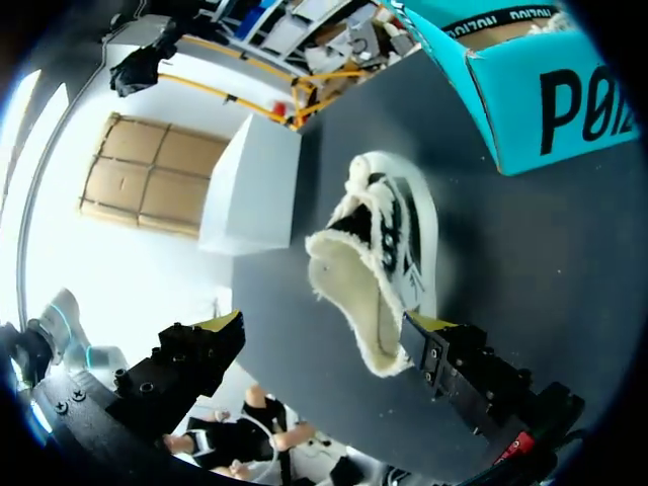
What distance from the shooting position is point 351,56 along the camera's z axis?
1197mm

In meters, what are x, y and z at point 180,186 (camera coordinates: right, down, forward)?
(-0.976, -0.363, 1.197)

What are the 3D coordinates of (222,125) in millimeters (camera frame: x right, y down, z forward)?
(-906, -1024, 1560)

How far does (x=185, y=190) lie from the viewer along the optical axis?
1218 millimetres

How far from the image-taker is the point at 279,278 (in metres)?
0.457

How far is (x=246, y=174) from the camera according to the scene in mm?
395

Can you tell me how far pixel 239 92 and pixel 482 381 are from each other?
2421 millimetres

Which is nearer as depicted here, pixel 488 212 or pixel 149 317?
pixel 488 212

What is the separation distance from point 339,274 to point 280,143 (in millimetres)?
373

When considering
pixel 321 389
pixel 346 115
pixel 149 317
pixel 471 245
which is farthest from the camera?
pixel 149 317

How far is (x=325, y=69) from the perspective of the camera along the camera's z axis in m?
1.734

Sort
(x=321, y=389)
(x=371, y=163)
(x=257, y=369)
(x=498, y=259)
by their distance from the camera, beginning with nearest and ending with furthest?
(x=498, y=259)
(x=371, y=163)
(x=321, y=389)
(x=257, y=369)

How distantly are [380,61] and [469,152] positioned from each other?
4.622 feet

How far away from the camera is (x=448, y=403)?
0.504ft

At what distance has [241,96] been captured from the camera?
1.737 m

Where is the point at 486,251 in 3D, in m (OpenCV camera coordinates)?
(0.161, 0.011, 0.169)

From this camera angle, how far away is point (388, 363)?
190 millimetres

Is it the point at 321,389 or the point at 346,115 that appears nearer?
the point at 321,389

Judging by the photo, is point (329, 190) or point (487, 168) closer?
point (487, 168)

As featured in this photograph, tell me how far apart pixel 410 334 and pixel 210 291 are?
157.3cm

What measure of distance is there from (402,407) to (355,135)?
1.388ft

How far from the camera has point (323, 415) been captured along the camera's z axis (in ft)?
0.931

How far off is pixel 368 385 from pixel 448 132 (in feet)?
1.143
